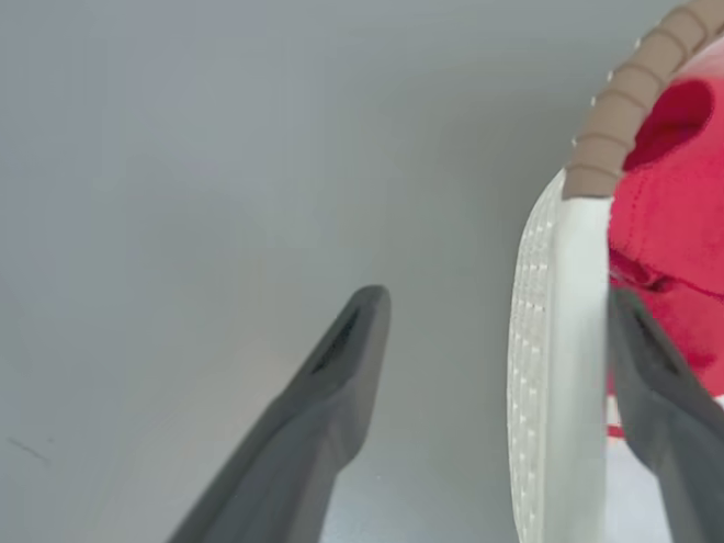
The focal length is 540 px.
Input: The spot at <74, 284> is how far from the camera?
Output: ~10 in
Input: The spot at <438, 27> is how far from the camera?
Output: ~9 in
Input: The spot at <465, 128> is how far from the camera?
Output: ~9 in
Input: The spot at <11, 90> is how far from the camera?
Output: ~10 in
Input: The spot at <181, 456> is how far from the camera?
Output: ~9 in
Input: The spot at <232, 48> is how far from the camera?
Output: ~10 in
